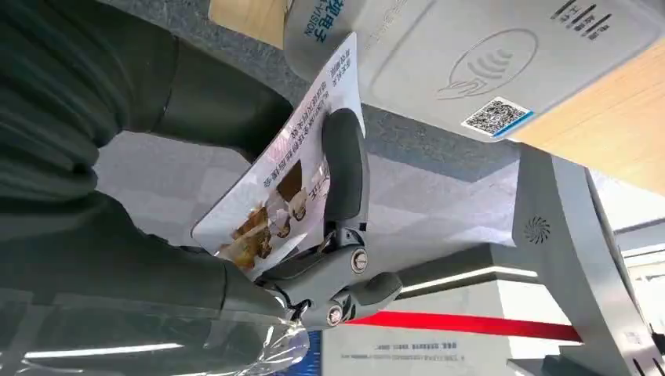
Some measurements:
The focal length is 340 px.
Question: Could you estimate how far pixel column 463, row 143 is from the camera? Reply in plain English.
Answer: Depth: 5 ft.

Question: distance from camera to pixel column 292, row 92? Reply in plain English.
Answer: About 4 ft from the camera.

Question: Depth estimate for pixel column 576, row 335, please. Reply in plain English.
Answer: I'd estimate 3 ft.

